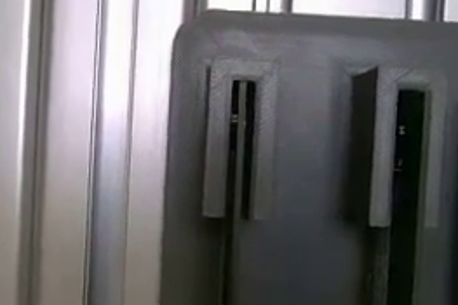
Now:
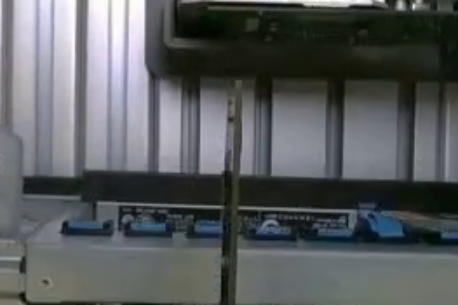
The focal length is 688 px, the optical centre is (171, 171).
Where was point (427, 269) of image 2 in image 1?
out of view
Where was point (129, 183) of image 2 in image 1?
out of view
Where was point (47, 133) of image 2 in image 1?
out of view
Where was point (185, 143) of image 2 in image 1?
out of view
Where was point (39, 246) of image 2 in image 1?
out of view
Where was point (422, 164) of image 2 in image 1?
out of view
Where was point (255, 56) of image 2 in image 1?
out of view
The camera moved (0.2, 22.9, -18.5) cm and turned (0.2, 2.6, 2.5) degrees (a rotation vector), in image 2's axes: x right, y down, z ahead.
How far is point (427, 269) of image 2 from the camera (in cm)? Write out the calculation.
Match in image 1: out of view, so can't triangulate
Estimated depth: about 20.3 cm
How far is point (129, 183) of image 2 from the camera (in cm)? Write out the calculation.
Match in image 1: out of view, so can't triangulate
Estimated depth: about 35.7 cm
